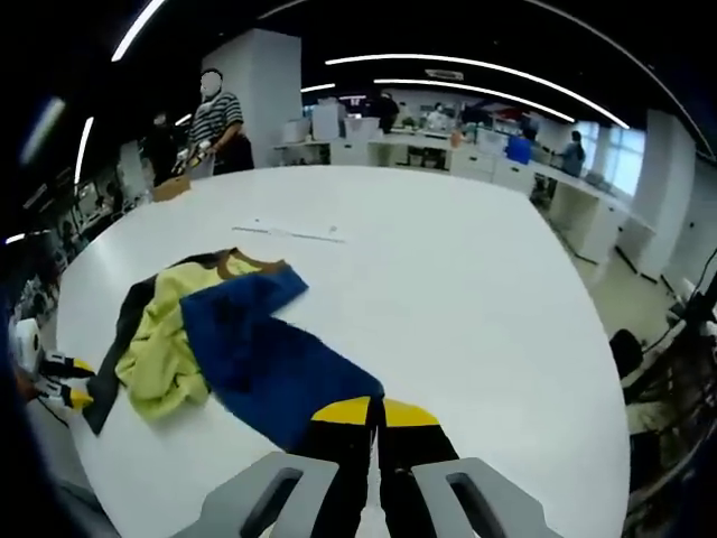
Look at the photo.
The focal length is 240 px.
1. Could you check if the thin pale strip seen at <286, 232> is closer to the camera than 100 centimetres?
yes
2. Could you estimate how far the striped shirt seen at <219, 123> is from the camera? (Unit: cm) A rough figure will do.
The striped shirt seen at <219, 123> is at a depth of 105 centimetres.
3. Tell me the distance from the viewpoint to point <186, 155>. (Unit: cm) A rough figure will do.
Measured from the camera, point <186, 155> is 112 centimetres away.
4. Please report the distance between the lens and the brown collar seen at <241, 265>. (Unit: cm) A rough figure will do.
Looking through the camera, the brown collar seen at <241, 265> is about 34 centimetres away.
5. Compute the depth of point <363, 99> in camera coordinates. (Unit: cm) A rough figure will do.
The camera is separated from point <363, 99> by 372 centimetres.
